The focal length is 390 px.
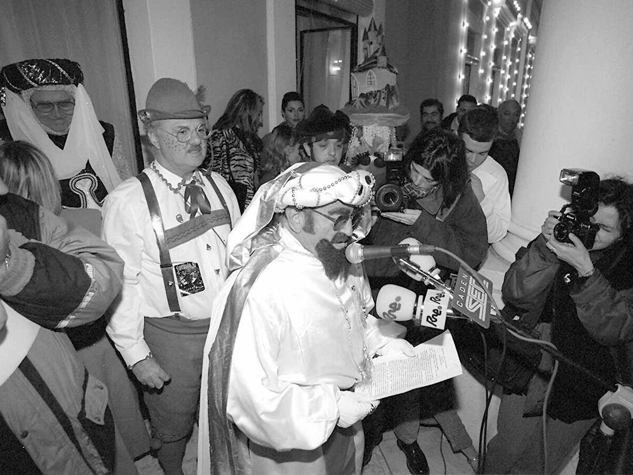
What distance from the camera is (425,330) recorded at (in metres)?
2.54

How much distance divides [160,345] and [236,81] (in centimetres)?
376

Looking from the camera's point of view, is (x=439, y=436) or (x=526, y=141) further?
(x=439, y=436)

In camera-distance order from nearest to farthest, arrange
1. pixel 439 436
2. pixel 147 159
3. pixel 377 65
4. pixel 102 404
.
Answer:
pixel 102 404
pixel 439 436
pixel 147 159
pixel 377 65

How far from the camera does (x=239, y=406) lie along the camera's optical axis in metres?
1.40

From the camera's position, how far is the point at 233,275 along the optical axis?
1.58m

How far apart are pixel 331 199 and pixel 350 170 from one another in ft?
4.00

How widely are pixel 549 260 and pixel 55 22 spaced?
13.3 ft

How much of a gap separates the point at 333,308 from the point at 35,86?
2574mm

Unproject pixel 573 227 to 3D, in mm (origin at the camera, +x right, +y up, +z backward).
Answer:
(1131, 45, -1703)

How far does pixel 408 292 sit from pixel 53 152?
2.58 m

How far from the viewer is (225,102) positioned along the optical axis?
474 cm

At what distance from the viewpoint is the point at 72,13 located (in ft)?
10.8

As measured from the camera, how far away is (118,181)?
9.45 feet

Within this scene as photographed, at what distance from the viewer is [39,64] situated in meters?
2.62

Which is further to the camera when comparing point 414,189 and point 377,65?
point 377,65

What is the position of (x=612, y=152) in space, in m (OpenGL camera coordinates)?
(1.57, 0.45, -2.04)

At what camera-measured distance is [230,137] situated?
13.3 ft

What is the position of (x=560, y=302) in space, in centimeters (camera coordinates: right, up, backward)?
(118, -31, -186)

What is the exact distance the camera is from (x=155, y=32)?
12.1 ft

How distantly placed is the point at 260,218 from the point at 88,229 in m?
1.35

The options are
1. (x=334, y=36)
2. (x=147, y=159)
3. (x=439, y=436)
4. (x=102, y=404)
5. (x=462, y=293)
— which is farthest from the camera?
(x=334, y=36)
